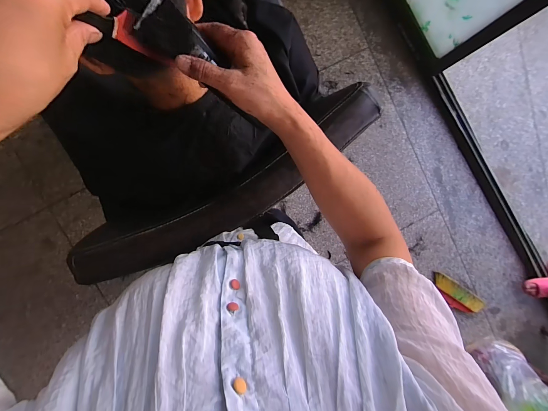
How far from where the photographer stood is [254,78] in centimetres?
25.0

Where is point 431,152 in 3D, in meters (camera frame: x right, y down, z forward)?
(0.854, -0.288, 1.395)

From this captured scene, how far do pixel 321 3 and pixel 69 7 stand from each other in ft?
4.857

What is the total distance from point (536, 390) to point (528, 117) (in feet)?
4.451

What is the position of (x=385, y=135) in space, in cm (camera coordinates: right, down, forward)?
(58.2, -36.7, 134.0)

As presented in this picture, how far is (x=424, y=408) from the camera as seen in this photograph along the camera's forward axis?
175mm

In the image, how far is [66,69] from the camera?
0.578 feet

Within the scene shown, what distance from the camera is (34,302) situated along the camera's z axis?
4.161ft

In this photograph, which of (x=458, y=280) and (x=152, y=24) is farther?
(x=458, y=280)

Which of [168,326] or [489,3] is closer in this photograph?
[168,326]

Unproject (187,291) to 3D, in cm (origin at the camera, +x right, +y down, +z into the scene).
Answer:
(-8.4, 8.3, 25.0)

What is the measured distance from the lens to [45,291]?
4.174ft

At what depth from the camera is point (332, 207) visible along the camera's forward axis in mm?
323

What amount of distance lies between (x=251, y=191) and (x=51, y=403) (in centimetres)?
32.0

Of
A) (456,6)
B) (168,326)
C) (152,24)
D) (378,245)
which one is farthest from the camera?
(456,6)

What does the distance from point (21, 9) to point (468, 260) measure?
1.829 metres

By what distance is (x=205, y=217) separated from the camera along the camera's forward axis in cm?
43.3

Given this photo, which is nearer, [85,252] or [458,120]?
[85,252]

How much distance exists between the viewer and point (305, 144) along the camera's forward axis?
0.284m

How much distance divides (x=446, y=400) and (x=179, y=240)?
0.381 metres

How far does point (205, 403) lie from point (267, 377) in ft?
0.149

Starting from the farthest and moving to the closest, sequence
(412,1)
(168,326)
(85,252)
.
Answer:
1. (412,1)
2. (85,252)
3. (168,326)

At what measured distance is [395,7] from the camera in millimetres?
1269
